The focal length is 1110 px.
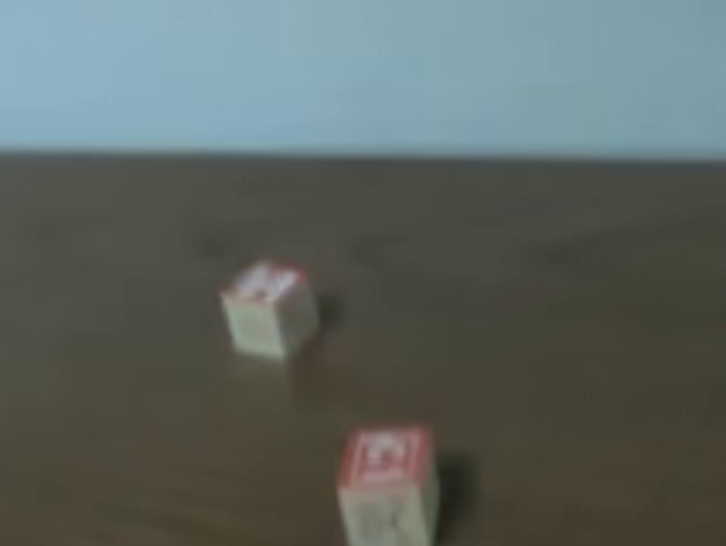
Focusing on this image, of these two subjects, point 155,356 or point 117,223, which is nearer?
point 155,356

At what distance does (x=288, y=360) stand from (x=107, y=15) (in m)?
0.34

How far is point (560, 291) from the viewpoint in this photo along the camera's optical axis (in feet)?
1.72

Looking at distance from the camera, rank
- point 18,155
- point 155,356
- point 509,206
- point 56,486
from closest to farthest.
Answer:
point 56,486 → point 155,356 → point 509,206 → point 18,155

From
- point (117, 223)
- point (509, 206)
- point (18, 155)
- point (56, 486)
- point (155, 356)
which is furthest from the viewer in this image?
point (18, 155)

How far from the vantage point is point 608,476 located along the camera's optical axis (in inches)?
16.41

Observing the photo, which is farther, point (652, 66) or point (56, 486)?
point (652, 66)

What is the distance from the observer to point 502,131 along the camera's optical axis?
26.83 inches

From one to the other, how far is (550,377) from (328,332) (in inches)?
4.41

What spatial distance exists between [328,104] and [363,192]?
0.10 m

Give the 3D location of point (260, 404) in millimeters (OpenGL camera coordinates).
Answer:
(-42, -55, -493)

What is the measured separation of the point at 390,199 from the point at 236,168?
118 millimetres

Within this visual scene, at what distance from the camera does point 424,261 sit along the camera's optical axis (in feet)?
1.85

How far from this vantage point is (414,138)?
0.71 meters

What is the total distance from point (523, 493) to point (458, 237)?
0.19 meters

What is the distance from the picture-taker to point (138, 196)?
2.256ft

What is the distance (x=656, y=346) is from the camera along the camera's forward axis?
0.47 meters

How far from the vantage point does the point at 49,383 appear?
536 mm

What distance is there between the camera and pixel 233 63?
0.73m

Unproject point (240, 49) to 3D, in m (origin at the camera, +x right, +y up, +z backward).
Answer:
(-0.078, 0.146, -0.723)

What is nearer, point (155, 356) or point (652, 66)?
point (155, 356)

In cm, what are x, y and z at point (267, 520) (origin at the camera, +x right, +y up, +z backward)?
(-3.4, -9.1, -43.5)

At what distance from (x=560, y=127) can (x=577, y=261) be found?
5.95 inches
